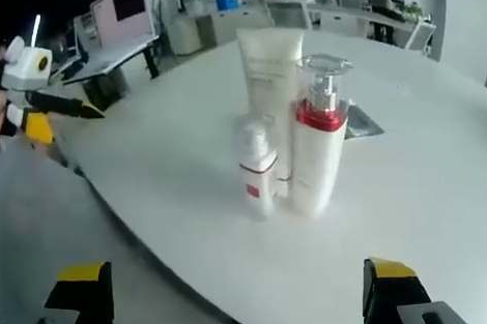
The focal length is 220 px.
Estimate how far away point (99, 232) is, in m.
0.270
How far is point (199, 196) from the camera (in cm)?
28.5
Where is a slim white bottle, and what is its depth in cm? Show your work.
Pixel: (258, 154)
Endpoints: (240, 167), (274, 167)
Size in the image = 274 - 240 = 34 px
Physical size ≈ 2.9 cm
Depth = focal length × physical size / size in the image = 220 × 2.9 / 34 = 18.8 cm
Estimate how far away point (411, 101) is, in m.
0.377
